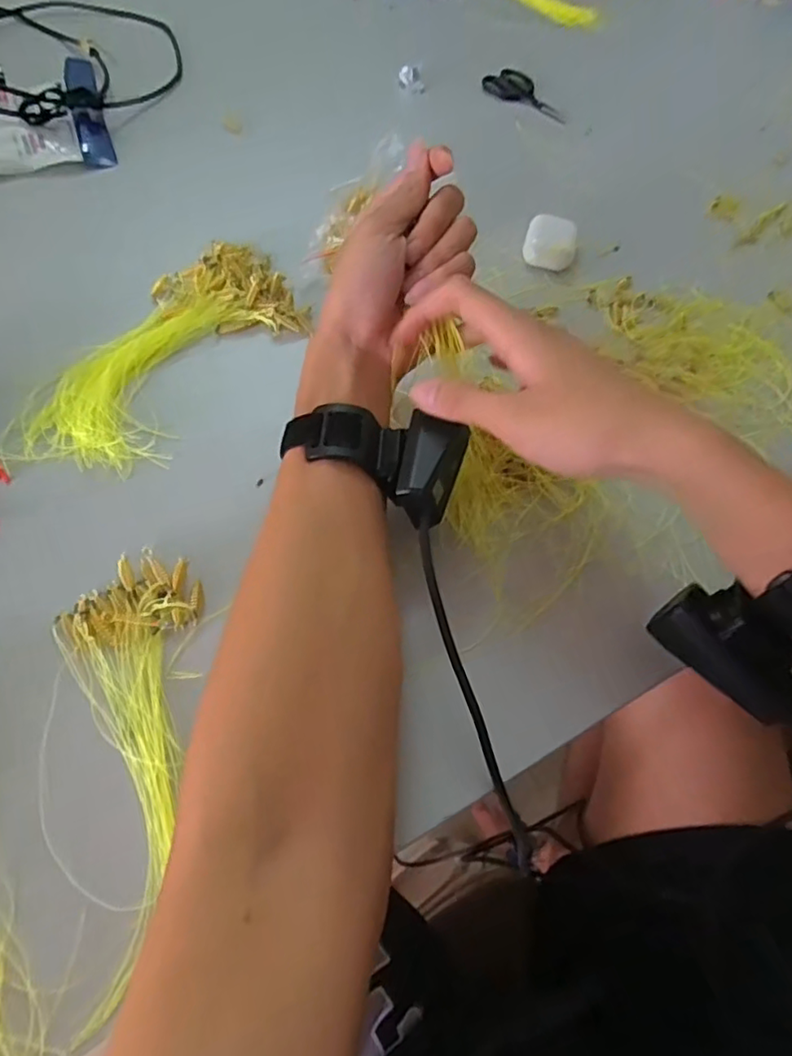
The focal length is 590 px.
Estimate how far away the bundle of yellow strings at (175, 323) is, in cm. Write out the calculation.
Endpoints: (27, 460), (265, 253)
Real span ≈ 22.7 cm
Span in the image = √((265 - 27)² + (460 - 253)²) = 315 px
Distance = focal length · real span / span in the image = 590 · 22.7 / 315 = 42.5 cm
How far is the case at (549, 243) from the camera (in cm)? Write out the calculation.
Endpoints: (549, 214), (549, 272)
Real span ≈ 5.2 cm
Span in the image = 272 - 214 = 58 px
Distance = focal length · real span / span in the image = 590 · 5.2 / 58 = 52.9 cm
